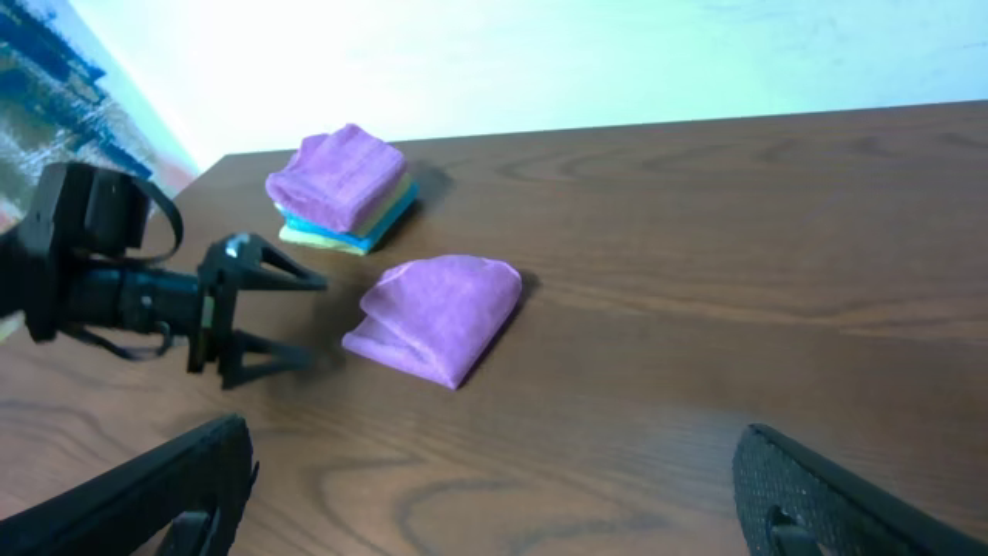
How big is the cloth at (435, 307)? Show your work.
Real size ≈ 13.0 cm
Edges: (405, 371), (461, 256)
Size in the image = √((461 − 405)² + (371 − 256)²) = 128 px
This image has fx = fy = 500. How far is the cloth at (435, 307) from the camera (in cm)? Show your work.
Depth = focal length × real size / size in the image = 500 × 13.0 / 128 = 50.8 cm
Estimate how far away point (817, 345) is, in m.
0.393
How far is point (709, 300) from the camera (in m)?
0.455
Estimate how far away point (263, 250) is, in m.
0.431
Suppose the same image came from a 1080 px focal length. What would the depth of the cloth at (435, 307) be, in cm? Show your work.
Depth = focal length × real size / size in the image = 1080 × 13.0 / 128 = 109.7 cm
